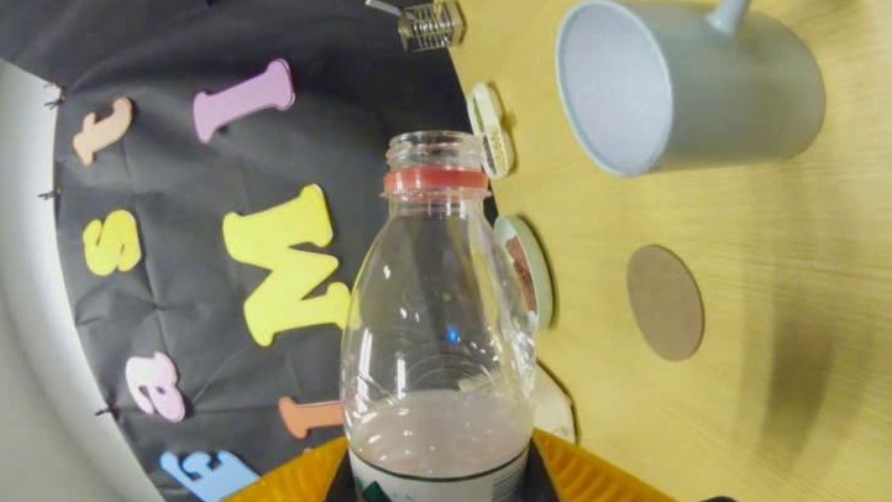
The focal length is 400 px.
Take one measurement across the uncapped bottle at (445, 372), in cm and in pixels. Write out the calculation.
Real span ≈ 5.6 cm
Edge pixels: (342, 370), (533, 374)
Apparent span = sqrt((533 - 342)^2 + (374 - 370)^2) = 191 px
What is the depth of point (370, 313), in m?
0.107
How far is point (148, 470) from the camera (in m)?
0.796
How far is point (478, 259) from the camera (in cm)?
10.8
